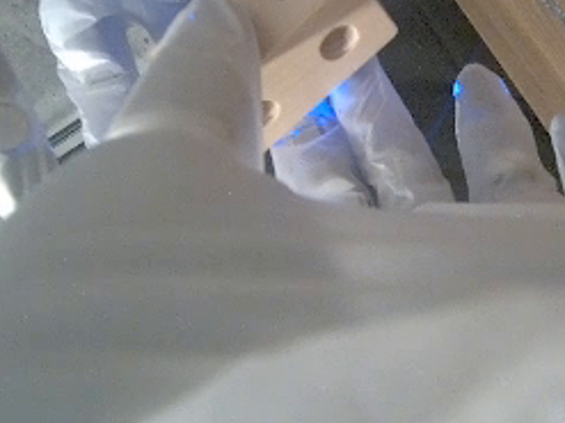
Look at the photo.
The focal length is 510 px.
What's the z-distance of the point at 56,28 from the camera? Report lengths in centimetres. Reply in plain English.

The point at 56,28 lies at roughly 20.1 centimetres from the camera.

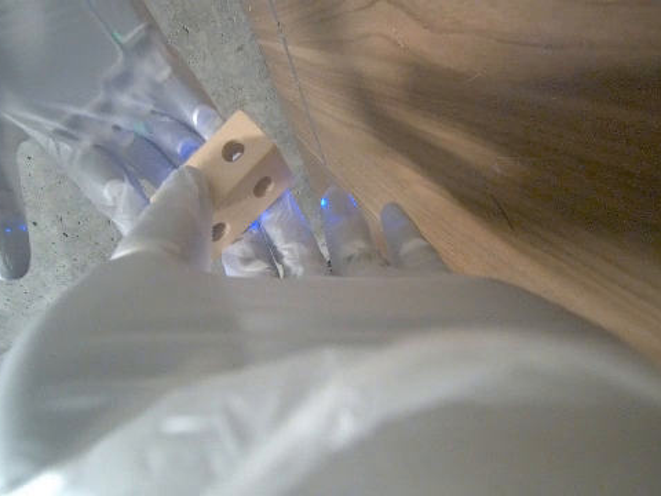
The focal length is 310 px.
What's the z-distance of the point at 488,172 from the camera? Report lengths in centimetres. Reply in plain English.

The point at 488,172 lies at roughly 17.7 centimetres from the camera.

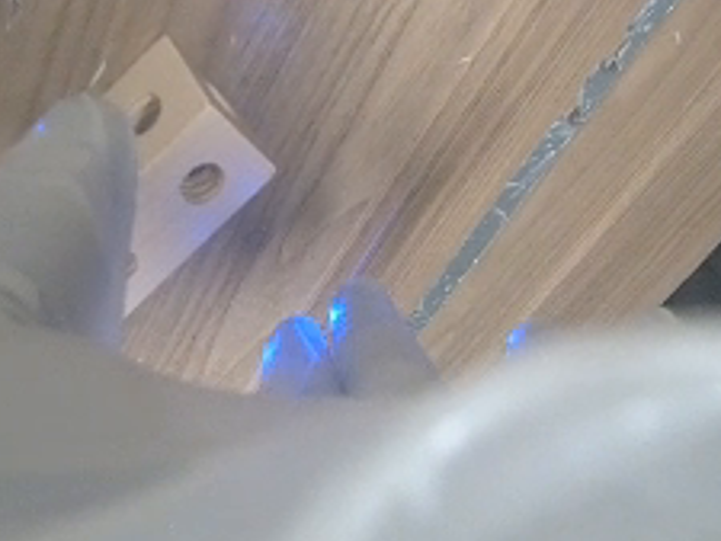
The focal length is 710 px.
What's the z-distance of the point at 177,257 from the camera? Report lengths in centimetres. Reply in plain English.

The point at 177,257 lies at roughly 18.7 centimetres from the camera.

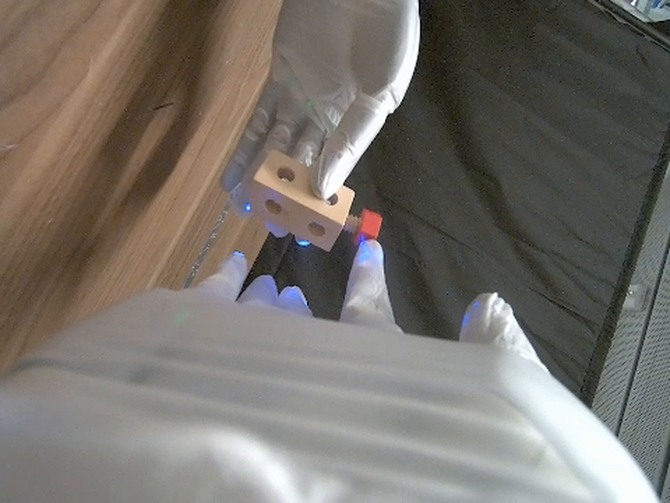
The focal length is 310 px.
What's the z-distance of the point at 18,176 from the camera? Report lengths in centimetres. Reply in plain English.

The point at 18,176 lies at roughly 17.8 centimetres from the camera.

